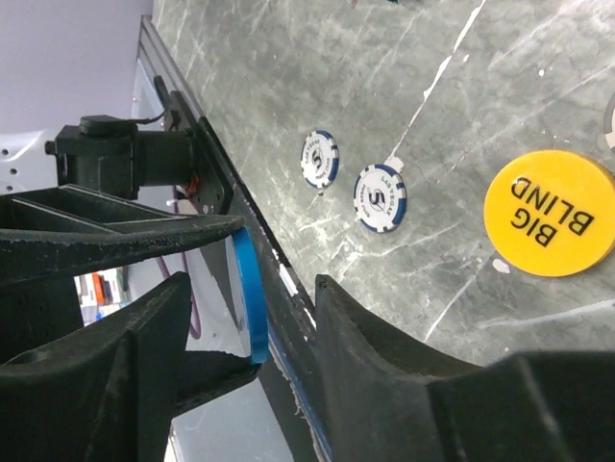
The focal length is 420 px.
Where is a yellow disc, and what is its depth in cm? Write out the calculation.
Location: (553, 201)
Edge pixels: (554, 150), (554, 276)
Span in the image = 276 - 150 = 126 px
Real span ~ 4.9 cm
Depth = focal length * real span / span in the image = 420 * 4.9 / 126 = 16.3 cm
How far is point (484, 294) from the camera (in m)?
0.195
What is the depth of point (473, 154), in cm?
19.4
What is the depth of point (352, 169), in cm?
26.7
